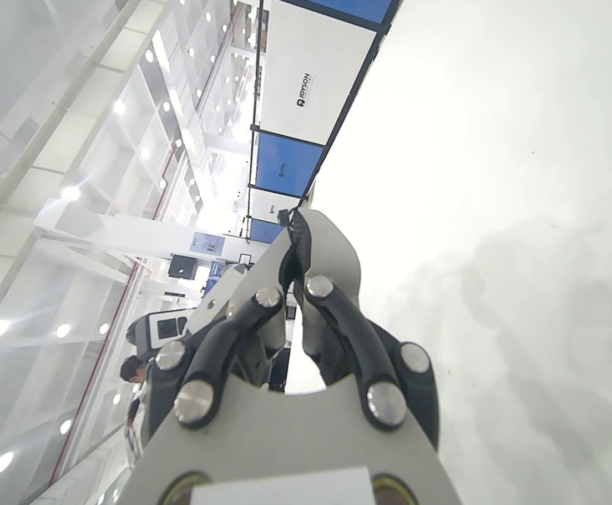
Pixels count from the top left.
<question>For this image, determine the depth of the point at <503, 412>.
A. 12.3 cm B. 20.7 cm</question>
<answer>A. 12.3 cm</answer>
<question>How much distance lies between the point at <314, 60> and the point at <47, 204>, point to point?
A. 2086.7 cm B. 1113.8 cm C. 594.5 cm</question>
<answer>C. 594.5 cm</answer>
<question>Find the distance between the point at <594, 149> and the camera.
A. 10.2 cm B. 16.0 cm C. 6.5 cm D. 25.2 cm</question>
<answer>A. 10.2 cm</answer>
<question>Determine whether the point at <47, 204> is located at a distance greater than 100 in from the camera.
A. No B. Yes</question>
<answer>B. Yes</answer>
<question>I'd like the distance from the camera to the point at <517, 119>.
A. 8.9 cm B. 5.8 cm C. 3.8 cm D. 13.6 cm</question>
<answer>D. 13.6 cm</answer>
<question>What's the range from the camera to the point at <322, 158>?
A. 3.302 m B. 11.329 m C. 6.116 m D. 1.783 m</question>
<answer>A. 3.302 m</answer>
